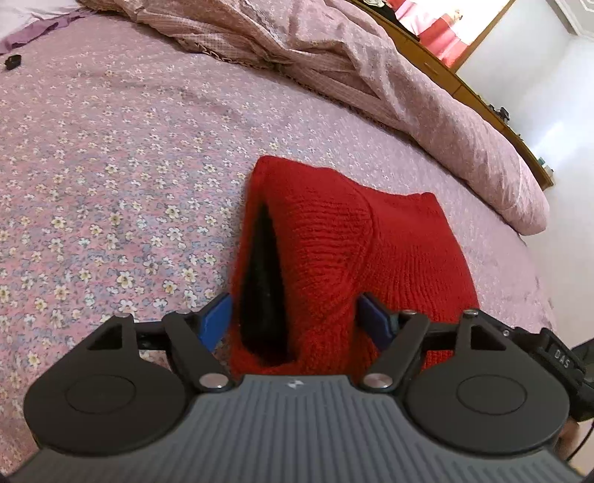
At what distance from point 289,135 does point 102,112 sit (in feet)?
0.771

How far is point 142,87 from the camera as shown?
0.269 m

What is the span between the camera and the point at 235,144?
0.277 meters

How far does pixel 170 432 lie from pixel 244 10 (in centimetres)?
59.4

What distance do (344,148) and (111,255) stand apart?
1.157ft

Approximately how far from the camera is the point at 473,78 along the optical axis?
1.986m

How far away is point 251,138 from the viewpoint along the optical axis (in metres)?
0.301

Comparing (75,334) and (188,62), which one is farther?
(188,62)

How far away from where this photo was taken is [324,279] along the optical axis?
0.141m

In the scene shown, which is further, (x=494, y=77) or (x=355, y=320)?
(x=494, y=77)

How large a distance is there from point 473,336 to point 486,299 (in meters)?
0.348

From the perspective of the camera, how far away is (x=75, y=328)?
0.356 feet

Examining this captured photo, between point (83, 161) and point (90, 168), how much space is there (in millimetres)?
12

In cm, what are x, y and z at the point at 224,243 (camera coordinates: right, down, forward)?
(-5.3, 0.6, 19.6)

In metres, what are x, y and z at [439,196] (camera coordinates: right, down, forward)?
(0.277, -0.076, 0.488)

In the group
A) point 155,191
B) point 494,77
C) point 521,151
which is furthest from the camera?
point 494,77

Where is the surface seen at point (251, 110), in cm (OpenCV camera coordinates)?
(-6.4, -17.1, 34.9)

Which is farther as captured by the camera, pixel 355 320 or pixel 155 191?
pixel 155 191

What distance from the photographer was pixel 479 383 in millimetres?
51

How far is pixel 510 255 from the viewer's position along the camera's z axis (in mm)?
526

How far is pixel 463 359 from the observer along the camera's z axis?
62 millimetres

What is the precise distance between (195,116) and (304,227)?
8.48 inches

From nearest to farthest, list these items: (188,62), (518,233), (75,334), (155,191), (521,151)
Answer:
(75,334), (155,191), (188,62), (518,233), (521,151)
